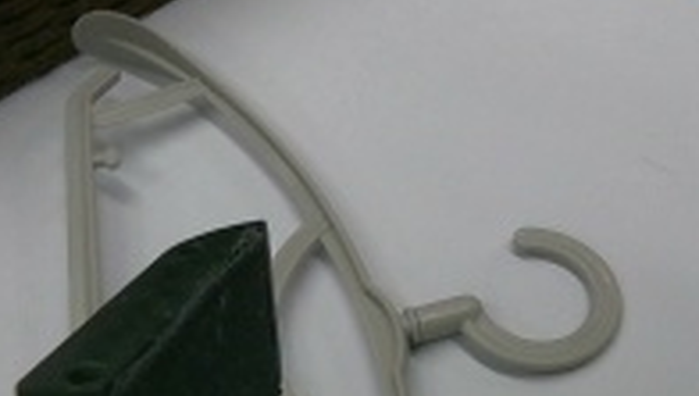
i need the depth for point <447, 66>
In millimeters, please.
384 millimeters.
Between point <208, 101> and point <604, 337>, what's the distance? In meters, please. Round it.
0.21 meters.
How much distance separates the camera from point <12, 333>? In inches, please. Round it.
12 inches.
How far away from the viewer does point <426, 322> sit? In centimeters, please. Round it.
27 centimeters.
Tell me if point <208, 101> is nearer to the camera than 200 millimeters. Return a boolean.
False
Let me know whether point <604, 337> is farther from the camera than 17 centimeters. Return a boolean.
True
